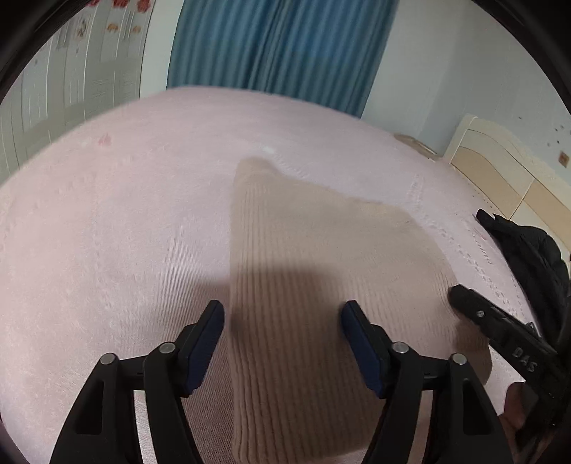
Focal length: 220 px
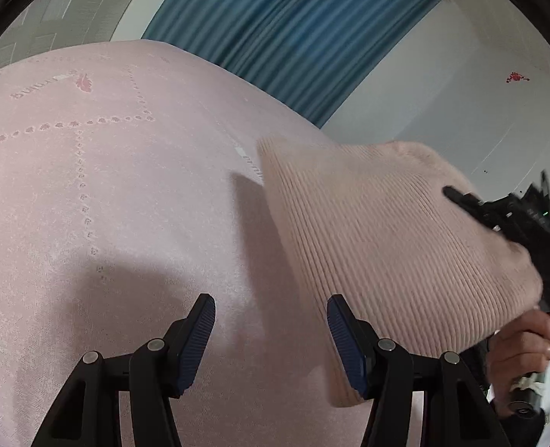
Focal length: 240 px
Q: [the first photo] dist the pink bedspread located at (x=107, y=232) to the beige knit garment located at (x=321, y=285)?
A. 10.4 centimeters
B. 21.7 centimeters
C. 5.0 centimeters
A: B.
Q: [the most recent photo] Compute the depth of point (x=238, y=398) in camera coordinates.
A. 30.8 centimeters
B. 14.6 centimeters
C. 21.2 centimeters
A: B.
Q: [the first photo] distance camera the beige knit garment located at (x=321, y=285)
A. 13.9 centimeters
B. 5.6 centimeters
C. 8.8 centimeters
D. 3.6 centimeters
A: A.
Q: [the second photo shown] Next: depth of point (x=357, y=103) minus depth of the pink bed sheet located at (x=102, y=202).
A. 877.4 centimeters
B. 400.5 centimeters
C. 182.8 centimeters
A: C.
